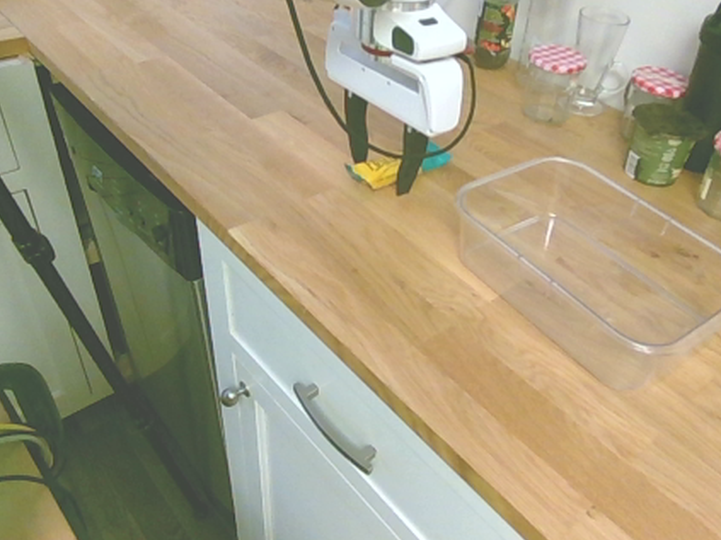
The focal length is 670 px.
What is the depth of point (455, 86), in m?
0.679
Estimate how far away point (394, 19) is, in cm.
65.9
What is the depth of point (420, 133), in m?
0.724
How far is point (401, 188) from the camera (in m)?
0.771
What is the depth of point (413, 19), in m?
0.666
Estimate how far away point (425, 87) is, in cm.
66.4
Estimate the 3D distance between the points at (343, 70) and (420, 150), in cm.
13.3
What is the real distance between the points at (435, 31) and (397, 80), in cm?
7.0
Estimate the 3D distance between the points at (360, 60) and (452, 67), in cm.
12.5
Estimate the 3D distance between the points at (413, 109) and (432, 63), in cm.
5.5
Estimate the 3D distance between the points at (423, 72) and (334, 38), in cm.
16.2
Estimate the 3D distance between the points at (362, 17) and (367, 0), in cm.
9.9
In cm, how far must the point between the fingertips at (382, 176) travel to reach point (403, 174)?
5.8
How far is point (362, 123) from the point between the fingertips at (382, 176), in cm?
6.8
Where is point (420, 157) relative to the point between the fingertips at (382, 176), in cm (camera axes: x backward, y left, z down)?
5.6, -4.5, -1.6
